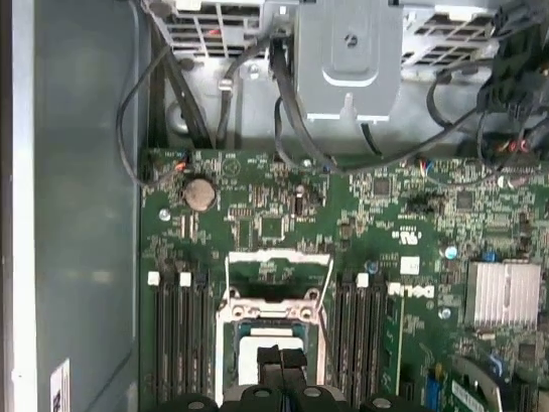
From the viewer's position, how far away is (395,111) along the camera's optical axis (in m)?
0.29

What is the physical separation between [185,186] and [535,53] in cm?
20.7

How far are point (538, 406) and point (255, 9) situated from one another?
32.3cm

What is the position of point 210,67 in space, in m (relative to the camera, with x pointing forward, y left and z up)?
(0.282, 0.046, 0.098)

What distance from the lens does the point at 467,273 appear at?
28.3cm

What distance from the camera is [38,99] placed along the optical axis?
12.3cm

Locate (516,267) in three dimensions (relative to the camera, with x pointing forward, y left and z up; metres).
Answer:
(0.276, -0.165, -0.042)

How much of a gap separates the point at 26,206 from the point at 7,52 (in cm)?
4.6

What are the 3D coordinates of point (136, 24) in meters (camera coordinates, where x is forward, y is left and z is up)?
(0.253, 0.089, 0.117)

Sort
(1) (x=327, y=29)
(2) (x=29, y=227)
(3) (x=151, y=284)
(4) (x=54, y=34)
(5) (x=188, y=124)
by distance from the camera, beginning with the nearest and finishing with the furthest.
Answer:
1. (2) (x=29, y=227)
2. (4) (x=54, y=34)
3. (1) (x=327, y=29)
4. (3) (x=151, y=284)
5. (5) (x=188, y=124)

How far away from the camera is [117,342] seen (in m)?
0.23

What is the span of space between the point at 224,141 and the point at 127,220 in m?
0.09

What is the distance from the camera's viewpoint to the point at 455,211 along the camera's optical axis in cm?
28.0

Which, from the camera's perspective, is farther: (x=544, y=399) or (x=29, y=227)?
(x=544, y=399)

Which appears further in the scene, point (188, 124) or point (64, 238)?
point (188, 124)

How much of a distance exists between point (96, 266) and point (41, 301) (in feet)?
0.23

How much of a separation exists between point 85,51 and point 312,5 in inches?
4.21

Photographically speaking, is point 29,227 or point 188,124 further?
point 188,124

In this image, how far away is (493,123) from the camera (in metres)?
0.29

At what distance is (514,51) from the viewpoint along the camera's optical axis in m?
0.21

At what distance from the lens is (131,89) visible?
0.813 feet

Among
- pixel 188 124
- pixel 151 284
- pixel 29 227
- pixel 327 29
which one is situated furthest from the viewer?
pixel 188 124

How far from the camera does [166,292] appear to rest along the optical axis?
10.55 inches
